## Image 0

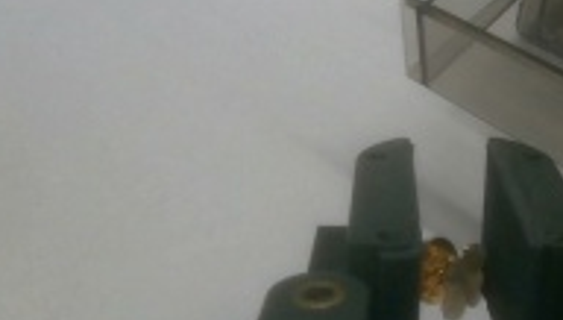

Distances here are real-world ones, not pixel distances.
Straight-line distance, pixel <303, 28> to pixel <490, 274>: 17.0 cm.
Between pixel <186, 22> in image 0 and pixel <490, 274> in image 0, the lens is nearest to pixel <490, 274> in image 0.
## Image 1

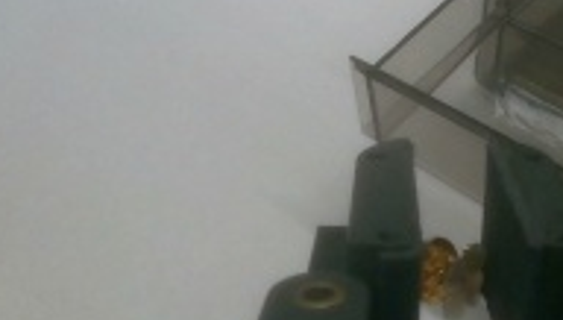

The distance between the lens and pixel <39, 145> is 24.7 cm.
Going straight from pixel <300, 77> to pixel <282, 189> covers 5.4 cm.
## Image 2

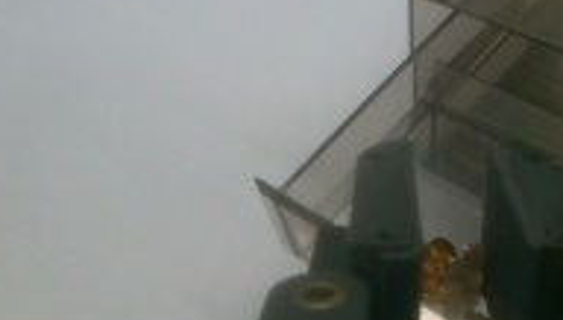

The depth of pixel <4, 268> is 22.9 cm.
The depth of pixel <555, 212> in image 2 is 7.6 cm.
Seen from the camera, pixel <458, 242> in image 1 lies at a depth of 19.0 cm.
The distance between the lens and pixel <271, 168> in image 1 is 22.2 cm.
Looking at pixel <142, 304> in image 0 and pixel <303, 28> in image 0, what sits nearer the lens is pixel <142, 304> in image 0.
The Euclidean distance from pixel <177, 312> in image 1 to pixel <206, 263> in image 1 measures 1.7 cm.
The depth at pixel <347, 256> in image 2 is 7.6 cm.
